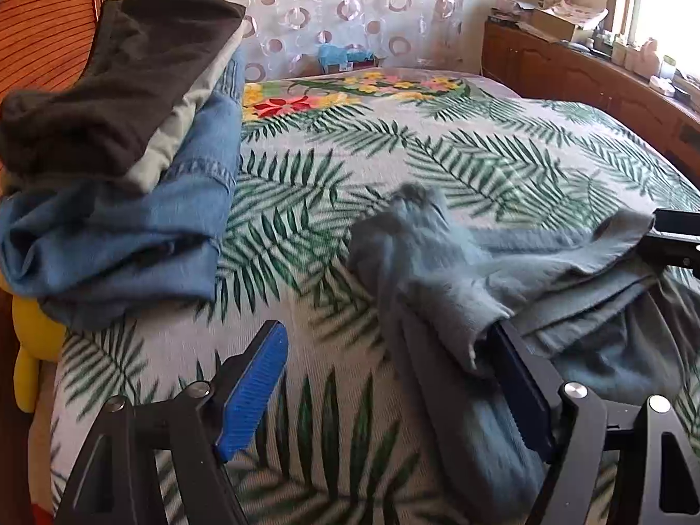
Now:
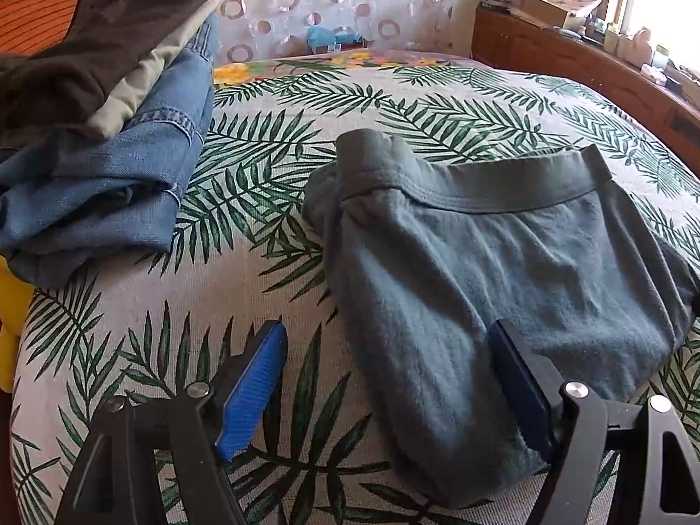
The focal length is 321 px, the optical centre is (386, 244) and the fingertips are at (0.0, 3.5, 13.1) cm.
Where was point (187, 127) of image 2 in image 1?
[226, 178]
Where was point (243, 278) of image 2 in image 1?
[293, 328]
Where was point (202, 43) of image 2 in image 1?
[230, 83]
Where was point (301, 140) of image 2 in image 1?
[334, 184]
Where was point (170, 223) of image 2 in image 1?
[212, 272]
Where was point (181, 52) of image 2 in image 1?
[211, 94]
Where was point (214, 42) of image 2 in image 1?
[240, 79]
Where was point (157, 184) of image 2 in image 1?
[198, 237]
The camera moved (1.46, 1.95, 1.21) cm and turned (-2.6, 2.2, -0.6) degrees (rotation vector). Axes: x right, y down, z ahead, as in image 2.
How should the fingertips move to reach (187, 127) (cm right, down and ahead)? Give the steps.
Same point in image 1: (226, 178)
Lens distortion: too large to triangulate
Estimated depth: about 14.8 cm
Right of the camera: about -11.3 cm
Down from the camera: about -6.6 cm
Offset = (right, down, depth) - fingertips = (-11.3, -6.6, 14.8) - (0.0, 3.5, 13.1) = (-11.3, -10.1, 1.7) cm
Between the fingers? no
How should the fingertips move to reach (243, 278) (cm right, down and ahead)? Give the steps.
Same point in image 1: (293, 328)
Lens distortion: too large to triangulate
Estimated depth: about 14.1 cm
Right of the camera: about -6.7 cm
Down from the camera: about 1.6 cm
Offset = (right, down, depth) - fingertips = (-6.7, 1.6, 14.1) - (0.0, 3.5, 13.1) = (-6.7, -1.9, 1.0) cm
Between the fingers? no
